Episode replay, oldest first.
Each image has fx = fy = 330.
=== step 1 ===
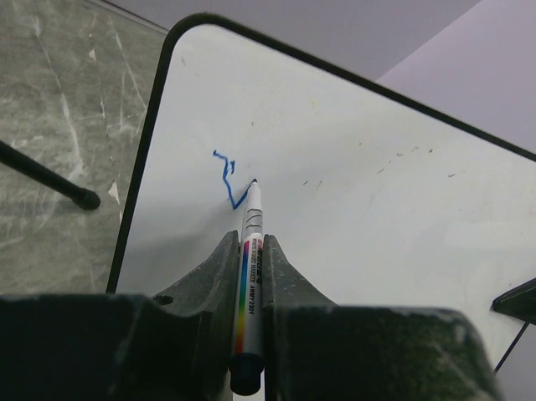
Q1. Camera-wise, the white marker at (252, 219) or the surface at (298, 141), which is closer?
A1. white marker at (252, 219)

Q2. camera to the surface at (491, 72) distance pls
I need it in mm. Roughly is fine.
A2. 659

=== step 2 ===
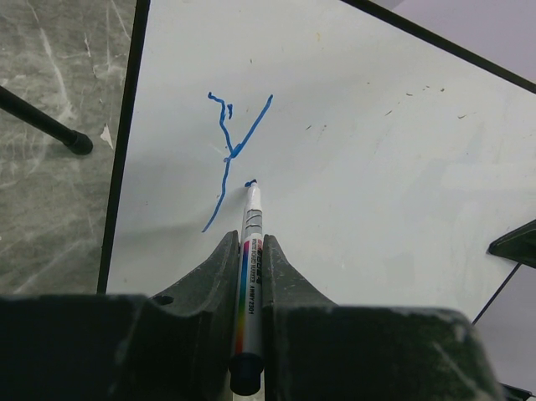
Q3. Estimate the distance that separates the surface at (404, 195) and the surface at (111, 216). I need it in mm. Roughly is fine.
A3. 204

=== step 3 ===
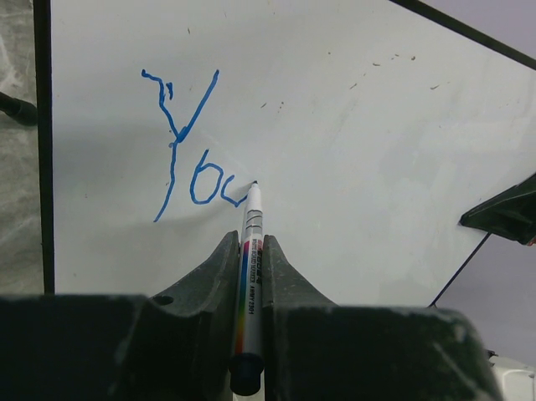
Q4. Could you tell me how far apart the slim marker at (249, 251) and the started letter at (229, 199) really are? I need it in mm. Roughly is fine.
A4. 79

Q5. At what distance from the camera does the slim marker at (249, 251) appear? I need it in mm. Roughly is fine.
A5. 128

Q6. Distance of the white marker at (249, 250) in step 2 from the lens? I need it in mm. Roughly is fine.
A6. 130

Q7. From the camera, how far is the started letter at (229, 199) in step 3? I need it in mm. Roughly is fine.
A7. 202

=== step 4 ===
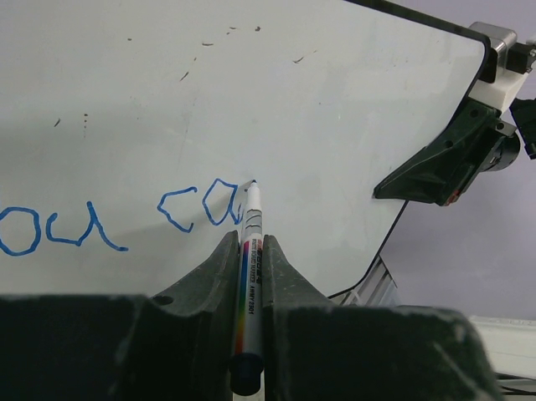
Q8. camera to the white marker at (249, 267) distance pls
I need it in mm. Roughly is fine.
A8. 116

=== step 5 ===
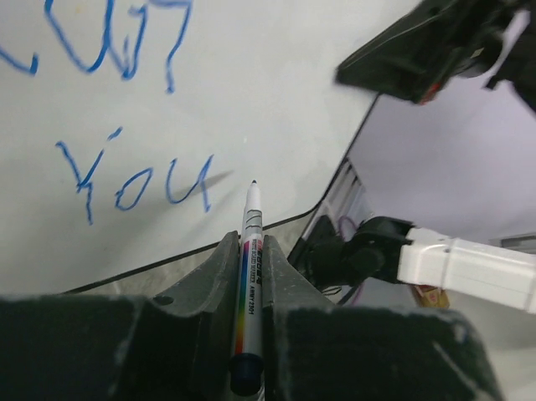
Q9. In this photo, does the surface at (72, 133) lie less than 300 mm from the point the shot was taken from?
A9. Yes

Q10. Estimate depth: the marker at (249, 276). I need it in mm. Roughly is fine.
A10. 112

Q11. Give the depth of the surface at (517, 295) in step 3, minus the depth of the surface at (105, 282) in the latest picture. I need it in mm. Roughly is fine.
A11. 403

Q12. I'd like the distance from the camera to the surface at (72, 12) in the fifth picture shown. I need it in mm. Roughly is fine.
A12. 117

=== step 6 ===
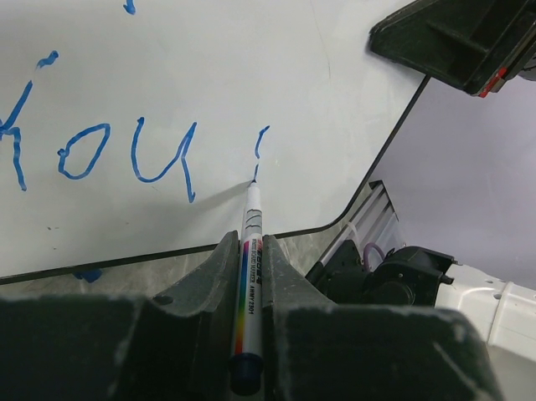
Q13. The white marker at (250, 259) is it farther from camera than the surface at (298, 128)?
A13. No

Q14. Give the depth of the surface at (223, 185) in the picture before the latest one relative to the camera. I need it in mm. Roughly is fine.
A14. 237

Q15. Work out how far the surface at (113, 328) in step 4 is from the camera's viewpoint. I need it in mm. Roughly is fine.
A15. 33

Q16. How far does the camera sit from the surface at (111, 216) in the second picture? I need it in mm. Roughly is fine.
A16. 193

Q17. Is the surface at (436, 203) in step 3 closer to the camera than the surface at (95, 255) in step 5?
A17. No

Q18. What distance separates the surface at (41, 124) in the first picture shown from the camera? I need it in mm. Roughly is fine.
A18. 323

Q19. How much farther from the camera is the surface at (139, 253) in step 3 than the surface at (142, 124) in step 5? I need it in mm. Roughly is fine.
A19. 36

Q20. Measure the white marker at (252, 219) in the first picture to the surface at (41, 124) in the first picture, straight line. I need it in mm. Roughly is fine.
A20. 285

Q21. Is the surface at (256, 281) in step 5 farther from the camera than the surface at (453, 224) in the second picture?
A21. No

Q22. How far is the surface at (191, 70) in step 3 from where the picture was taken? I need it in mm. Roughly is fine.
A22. 152

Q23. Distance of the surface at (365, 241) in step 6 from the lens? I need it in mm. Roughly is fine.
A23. 532

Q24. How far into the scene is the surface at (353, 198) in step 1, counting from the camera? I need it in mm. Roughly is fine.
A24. 216

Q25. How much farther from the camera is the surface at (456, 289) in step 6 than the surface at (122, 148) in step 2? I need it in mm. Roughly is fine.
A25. 133

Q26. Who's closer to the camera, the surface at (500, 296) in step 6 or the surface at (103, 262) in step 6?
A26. surface at (103, 262) in step 6

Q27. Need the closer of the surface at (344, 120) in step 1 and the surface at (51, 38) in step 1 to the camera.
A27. surface at (344, 120) in step 1

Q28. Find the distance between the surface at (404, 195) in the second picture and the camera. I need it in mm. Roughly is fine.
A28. 248

